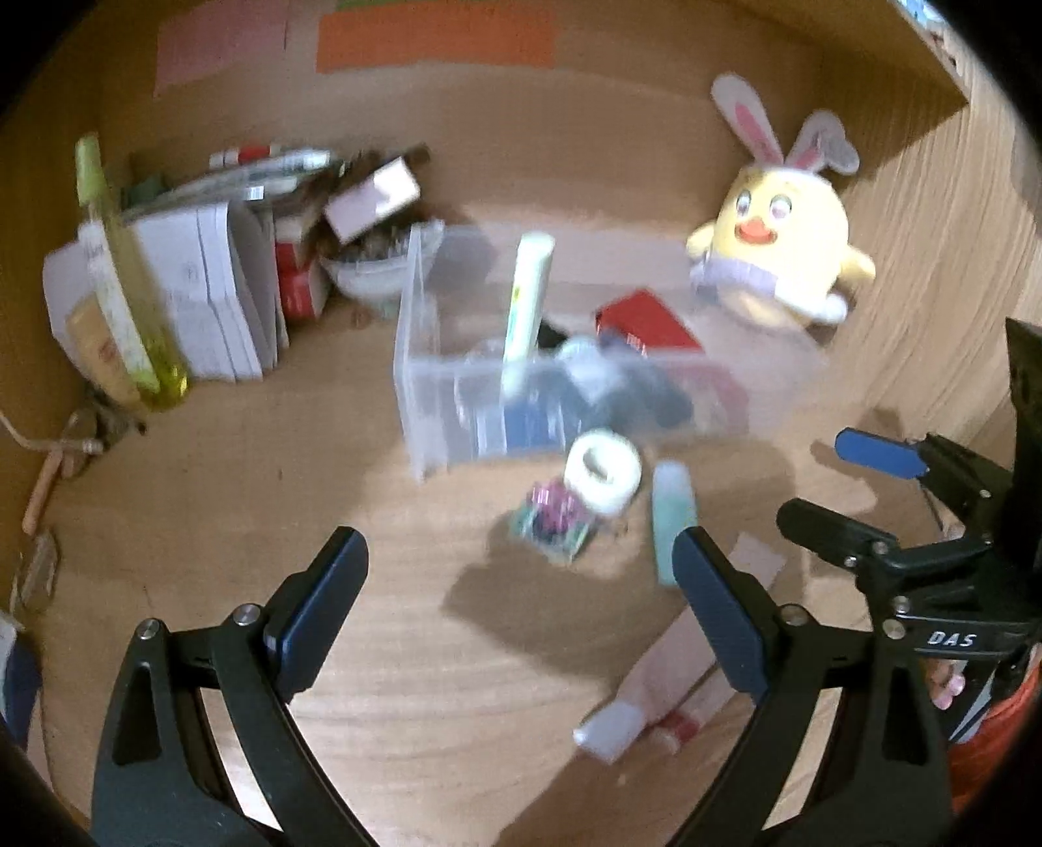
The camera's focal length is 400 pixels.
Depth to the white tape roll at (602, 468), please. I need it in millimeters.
205 mm.
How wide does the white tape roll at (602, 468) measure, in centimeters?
3.8 cm.
